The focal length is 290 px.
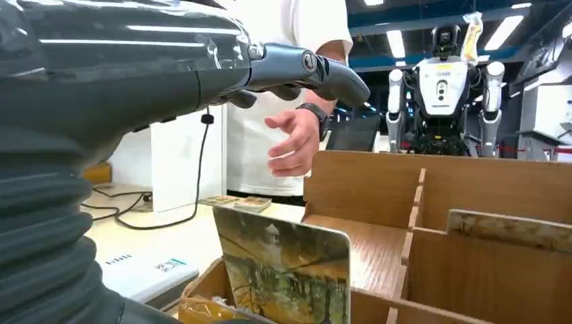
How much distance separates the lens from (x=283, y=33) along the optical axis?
2.280ft

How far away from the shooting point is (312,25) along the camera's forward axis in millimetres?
633

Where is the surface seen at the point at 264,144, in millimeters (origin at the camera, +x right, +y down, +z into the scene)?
(-52, -51, 741)

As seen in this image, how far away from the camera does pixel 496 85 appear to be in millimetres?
1690

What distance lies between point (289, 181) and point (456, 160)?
20.47 inches

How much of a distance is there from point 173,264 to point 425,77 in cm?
190.6

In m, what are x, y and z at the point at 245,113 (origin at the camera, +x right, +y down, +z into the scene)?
(-0.099, -0.130, 0.750)

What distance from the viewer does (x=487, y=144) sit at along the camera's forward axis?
1.742 meters

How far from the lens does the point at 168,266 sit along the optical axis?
0.267m

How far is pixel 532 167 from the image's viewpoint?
207 millimetres

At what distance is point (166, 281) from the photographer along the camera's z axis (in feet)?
0.806

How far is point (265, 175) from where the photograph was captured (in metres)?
0.743

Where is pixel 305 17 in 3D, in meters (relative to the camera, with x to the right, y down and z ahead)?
(0.045, -0.323, 0.642)

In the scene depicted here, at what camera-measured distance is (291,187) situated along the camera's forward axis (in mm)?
732
